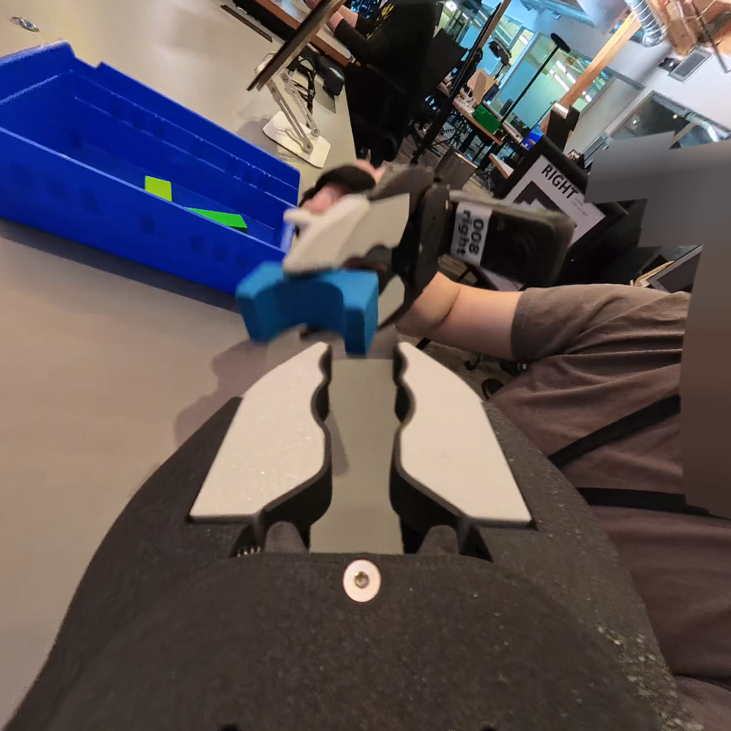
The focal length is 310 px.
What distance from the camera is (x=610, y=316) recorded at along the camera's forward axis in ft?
1.24

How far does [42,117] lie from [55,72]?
0.05 metres

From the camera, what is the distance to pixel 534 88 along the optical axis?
4896 millimetres

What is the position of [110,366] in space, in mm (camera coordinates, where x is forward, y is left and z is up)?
(283, 235, -1)

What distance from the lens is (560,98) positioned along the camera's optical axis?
16.390 feet

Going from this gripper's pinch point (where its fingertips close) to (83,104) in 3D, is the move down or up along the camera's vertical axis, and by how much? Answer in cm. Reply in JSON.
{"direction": "up", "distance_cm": 31.6}

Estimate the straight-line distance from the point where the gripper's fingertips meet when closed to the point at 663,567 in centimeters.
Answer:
33.7

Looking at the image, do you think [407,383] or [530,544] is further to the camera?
[407,383]

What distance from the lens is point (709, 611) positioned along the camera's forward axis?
0.779ft

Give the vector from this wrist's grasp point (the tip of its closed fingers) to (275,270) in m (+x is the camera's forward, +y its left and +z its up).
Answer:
(0.008, 0.044, 0.039)

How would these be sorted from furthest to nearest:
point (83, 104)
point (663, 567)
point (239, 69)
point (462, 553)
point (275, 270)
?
point (239, 69), point (83, 104), point (663, 567), point (275, 270), point (462, 553)

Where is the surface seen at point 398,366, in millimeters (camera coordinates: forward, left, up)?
(117, -13, 0)

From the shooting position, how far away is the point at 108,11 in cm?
70.5

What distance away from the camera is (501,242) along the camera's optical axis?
20.8cm

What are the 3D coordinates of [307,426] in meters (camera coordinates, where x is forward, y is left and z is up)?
(0.084, 0.016, -0.017)

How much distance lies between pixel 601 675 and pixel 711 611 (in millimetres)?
341

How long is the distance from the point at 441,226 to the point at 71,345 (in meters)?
0.34

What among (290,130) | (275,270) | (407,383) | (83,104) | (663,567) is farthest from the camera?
(290,130)

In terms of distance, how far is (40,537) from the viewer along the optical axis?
0.672ft

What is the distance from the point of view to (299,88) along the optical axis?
3.651 feet

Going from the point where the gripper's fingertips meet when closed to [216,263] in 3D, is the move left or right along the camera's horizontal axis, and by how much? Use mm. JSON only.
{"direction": "left", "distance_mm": 171}

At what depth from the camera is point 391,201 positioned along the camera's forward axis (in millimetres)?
168

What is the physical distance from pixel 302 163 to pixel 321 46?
3.515 ft

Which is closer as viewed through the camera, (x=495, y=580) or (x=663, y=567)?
(x=495, y=580)

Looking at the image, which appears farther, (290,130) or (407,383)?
(290,130)

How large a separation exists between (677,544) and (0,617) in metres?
0.49

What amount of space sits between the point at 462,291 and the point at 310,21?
0.57 metres
